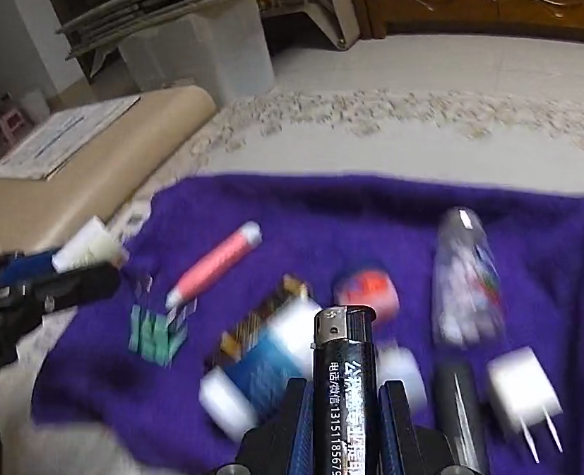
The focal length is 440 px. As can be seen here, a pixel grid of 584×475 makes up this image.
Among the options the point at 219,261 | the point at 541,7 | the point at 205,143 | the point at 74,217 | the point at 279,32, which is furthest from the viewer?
the point at 279,32

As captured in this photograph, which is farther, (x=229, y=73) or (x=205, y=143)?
(x=229, y=73)

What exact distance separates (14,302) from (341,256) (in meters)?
0.210

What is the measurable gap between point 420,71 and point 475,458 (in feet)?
5.366

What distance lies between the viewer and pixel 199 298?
31.0cm

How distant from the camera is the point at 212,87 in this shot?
60.77 inches

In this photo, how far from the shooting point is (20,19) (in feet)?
8.890

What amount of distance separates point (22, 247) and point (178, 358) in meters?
0.252

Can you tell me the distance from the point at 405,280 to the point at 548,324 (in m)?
0.093

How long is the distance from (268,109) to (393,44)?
1.568m

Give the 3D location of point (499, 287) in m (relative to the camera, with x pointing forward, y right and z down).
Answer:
(0.238, 0.124, 0.028)

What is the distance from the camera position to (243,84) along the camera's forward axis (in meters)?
1.616

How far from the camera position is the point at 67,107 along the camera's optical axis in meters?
3.055

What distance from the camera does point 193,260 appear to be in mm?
345

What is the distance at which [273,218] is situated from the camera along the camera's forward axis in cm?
34.5

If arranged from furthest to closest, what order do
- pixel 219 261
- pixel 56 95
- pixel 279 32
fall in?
pixel 56 95
pixel 279 32
pixel 219 261

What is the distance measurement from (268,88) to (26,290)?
1.726 metres

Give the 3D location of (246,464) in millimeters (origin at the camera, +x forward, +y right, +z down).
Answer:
(79, -10, 45)

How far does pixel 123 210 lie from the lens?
0.465m

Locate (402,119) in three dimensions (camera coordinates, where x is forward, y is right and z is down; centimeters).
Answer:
(43.2, 11.2, -12.5)

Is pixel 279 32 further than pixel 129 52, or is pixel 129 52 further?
pixel 279 32

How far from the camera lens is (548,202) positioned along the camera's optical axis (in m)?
0.239

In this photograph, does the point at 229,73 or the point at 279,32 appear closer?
the point at 229,73
